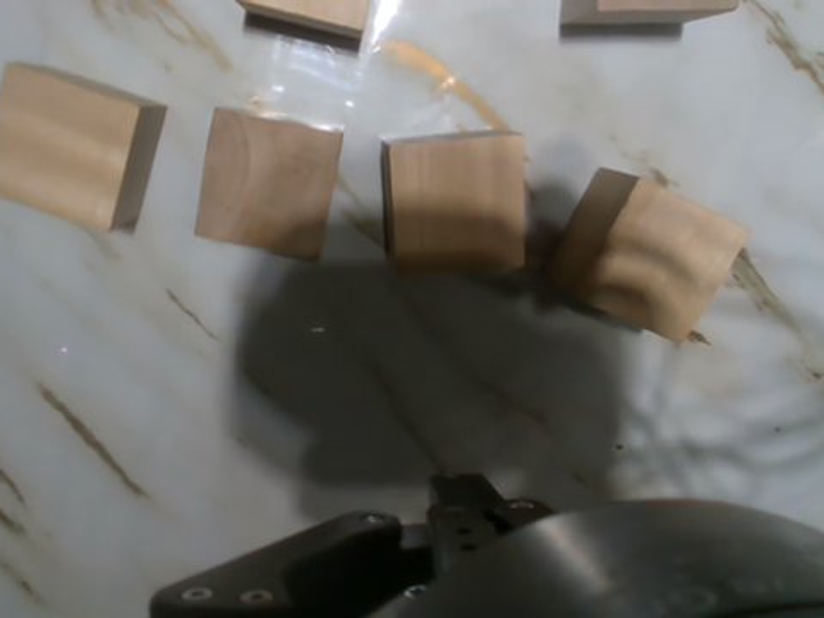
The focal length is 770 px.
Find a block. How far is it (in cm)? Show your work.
Location: (78, 129)
Edge pixels: (51, 213), (90, 81)
Apparent span = √((90 - 51)² + (213 - 81)²) = 138 px
True span ≈ 6.1 cm
Depth = focal length · true span / apparent span = 770 · 6.1 / 138 = 34.0 cm
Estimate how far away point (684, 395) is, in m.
0.432
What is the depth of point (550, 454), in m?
0.441
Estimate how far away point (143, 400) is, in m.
0.437
